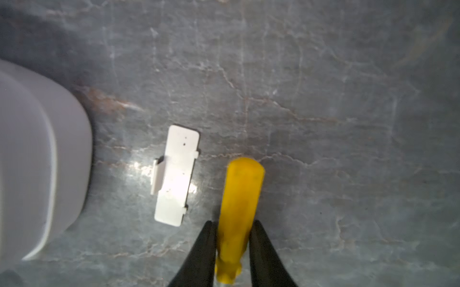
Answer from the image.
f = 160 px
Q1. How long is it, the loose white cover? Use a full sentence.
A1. Tip to tip, the loose white cover measures about 5.9 centimetres.

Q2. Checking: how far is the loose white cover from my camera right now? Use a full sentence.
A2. The loose white cover lies at roughly 9.3 centimetres from the camera.

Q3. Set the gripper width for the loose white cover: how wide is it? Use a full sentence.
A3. Measured across, the loose white cover comes to 2.1 centimetres.

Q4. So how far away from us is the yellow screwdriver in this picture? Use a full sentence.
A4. From the viewpoint of this photo, the yellow screwdriver is 8.0 centimetres away.

